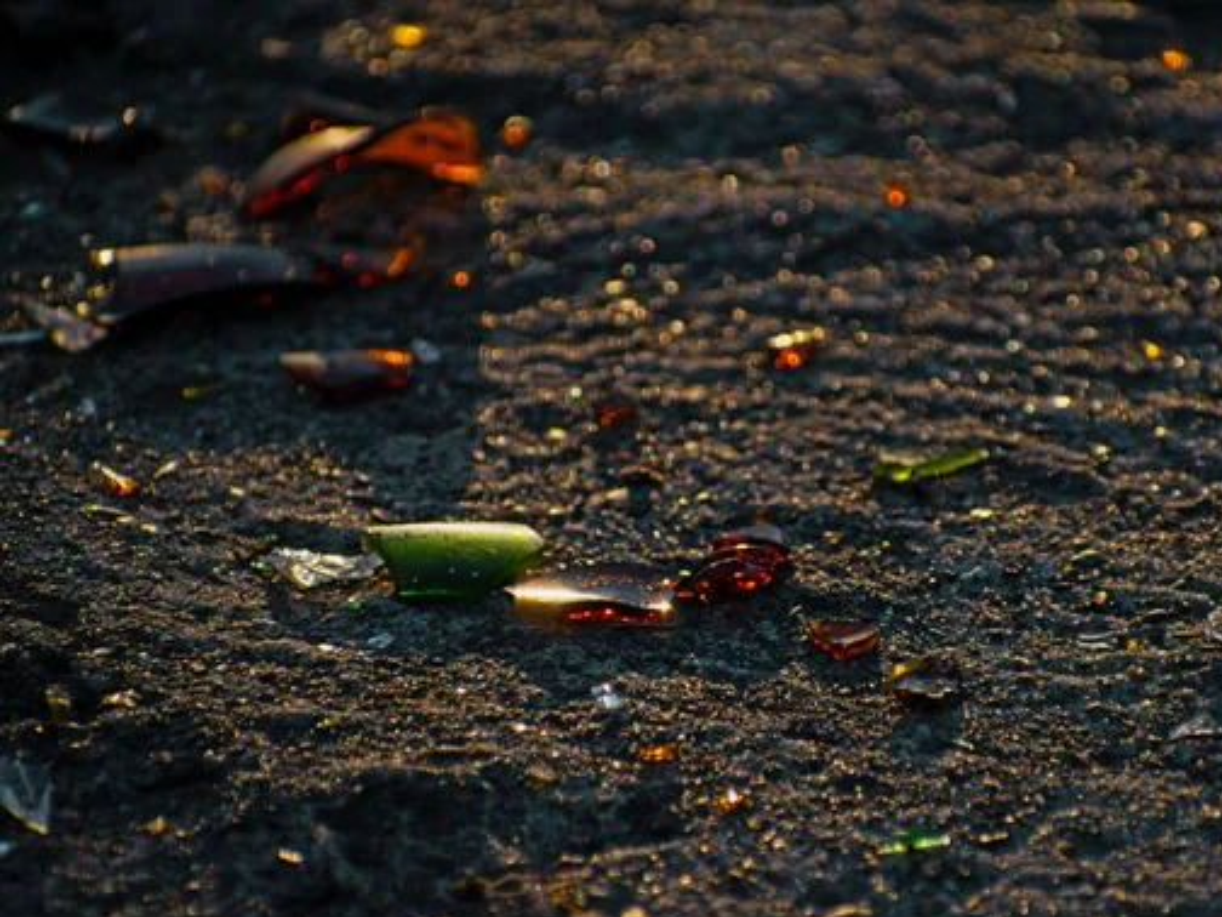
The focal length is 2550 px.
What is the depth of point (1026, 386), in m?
0.619
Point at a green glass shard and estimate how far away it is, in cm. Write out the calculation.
Location: (454, 556)
Edges: (364, 547), (539, 554)
Size in pixels = √((539 - 364)² + (554 - 547)²) = 175 px
Actual size ≈ 3.8 cm
Distance from the camera = focal length × actual size / size in pixels = 2550 × 3.8 / 175 = 55.4 cm
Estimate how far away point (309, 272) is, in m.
0.648
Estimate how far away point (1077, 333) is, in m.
0.638
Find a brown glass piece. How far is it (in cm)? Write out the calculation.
Location: (192, 275)
Edges: (110, 282), (313, 263)
Size in pixels = √((313 - 110)² + (282 - 263)²) = 204 px
Actual size ≈ 5.2 cm
Distance from the camera = focal length × actual size / size in pixels = 2550 × 5.2 / 204 = 65.0 cm
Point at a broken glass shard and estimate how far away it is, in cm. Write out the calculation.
Location: (360, 146)
Edges: (248, 183), (476, 134)
Size in pixels = √((476 - 248)² + (183 - 134)²) = 233 px
Actual size ≈ 6.3 cm
Distance from the camera = focal length × actual size / size in pixels = 2550 × 6.3 / 233 = 68.9 cm
